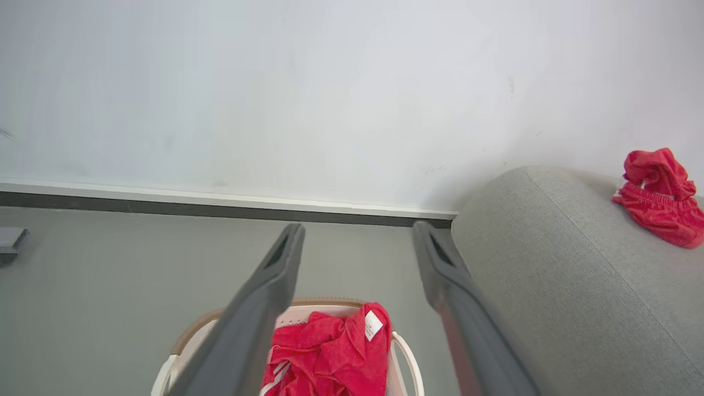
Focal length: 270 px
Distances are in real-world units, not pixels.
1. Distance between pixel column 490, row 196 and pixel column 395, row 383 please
Around 40.9 centimetres.
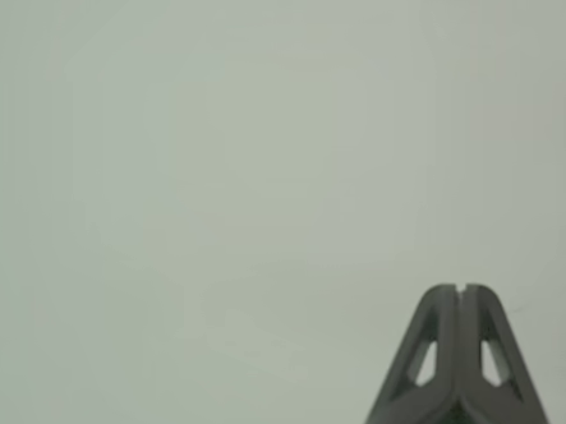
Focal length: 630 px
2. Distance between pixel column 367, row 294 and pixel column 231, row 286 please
Around 14.2 centimetres.
